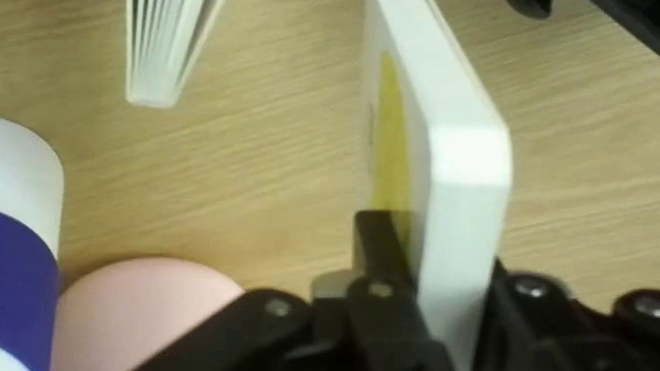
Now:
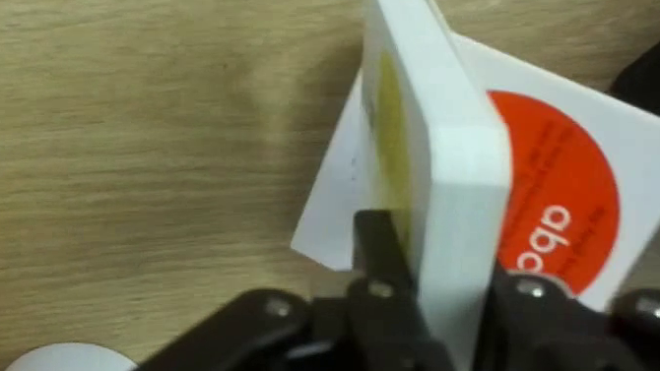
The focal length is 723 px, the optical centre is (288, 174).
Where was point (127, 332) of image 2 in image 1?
[12, 101]
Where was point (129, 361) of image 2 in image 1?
[21, 127]
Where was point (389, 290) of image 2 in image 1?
on the gripper
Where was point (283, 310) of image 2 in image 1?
on the gripper
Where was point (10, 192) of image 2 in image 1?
out of view
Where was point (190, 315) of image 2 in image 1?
[62, 81]
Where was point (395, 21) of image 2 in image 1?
moved
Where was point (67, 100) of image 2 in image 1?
out of view
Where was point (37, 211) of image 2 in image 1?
out of view
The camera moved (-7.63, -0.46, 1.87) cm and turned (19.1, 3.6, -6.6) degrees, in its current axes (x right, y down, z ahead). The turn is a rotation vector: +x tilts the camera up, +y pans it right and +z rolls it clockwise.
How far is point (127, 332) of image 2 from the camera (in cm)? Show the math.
In image 1: (12, 101)
Lens distortion: small
With the camera's turn undone = (12, 101) rotated by (-19.1, -3.6, 6.6) degrees = (-50, 310)
Disparity in x = -50 − 127 = -177 px
Pixels from centre = -50 − 288 = -338 px
Depth = (focal length × move right − pixels from centre × move ahead) ÷ disparity = (723 × (-7.63) − (-338) × 1.87) ÷ (-177) = (-5516.49 − (-632.06)) ÷ (-177) = -4884.43 ÷ (-177) = 27.6 cm
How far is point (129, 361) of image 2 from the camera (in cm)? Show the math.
In image 1: (21, 127)
Lens distortion: small
With the camera's turn undone = (21, 127) rotated by (-19.1, -3.6, 6.6) degrees = (-47, 339)
Disparity in x = -47 − 129 = -176 px
Pixels from centre = -47 − 288 = -335 px
Depth = (focal length × move right − pixels from centre × move ahead) ÷ disparity = (723 × (-7.63) − (-335) × 1.87) ÷ (-176) = (-5516.49 − (-626.45)) ÷ (-176) = -4890.04 ÷ (-176) = 27.8 cm
